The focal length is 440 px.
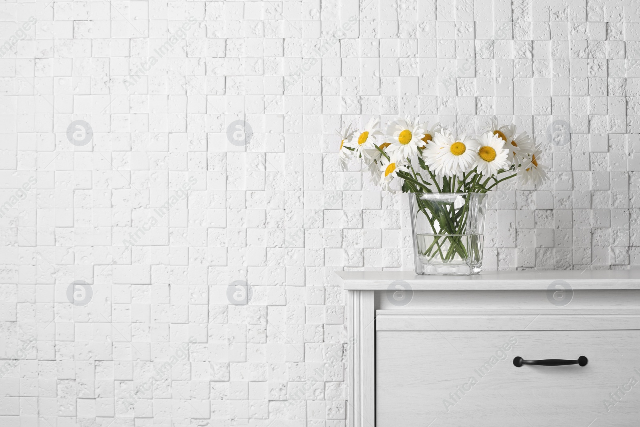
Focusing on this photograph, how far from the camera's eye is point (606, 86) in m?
1.34

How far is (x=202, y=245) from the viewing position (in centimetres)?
133

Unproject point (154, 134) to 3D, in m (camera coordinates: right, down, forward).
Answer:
(-0.51, -0.24, 1.34)

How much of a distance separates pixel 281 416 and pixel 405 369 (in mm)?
525

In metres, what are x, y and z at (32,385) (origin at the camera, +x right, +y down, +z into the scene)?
(-0.87, 0.52, 1.32)

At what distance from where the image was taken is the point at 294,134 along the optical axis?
1335mm

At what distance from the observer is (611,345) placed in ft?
3.14

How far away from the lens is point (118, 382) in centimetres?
132

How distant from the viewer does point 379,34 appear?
4.39ft

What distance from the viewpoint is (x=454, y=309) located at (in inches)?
38.5

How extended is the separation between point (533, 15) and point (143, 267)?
56.1 inches

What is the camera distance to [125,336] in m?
1.32

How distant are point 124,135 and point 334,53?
696mm

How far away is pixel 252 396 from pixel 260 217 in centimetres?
54

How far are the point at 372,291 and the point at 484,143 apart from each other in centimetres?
43

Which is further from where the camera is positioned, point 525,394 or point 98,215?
point 98,215

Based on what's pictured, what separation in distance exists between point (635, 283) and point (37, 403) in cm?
165

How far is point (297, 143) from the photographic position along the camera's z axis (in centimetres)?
133

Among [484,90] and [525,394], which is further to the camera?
[484,90]

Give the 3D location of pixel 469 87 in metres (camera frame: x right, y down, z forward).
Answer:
(0.46, -0.39, 1.34)
